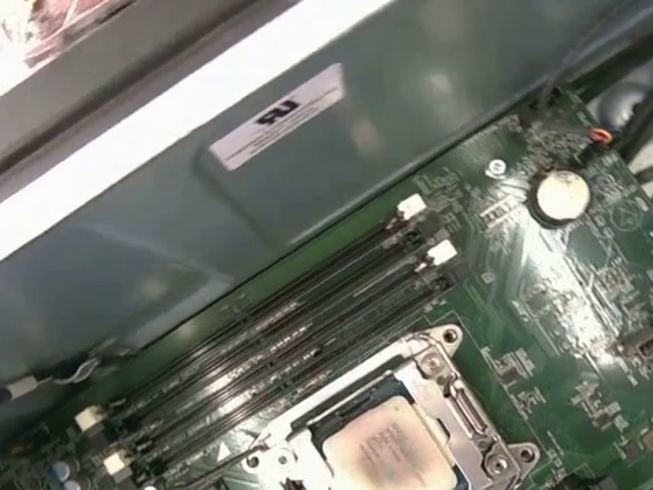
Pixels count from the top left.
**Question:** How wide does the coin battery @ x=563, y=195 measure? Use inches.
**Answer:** 0.9 in

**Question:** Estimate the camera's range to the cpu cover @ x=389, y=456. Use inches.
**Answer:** 8.2 in

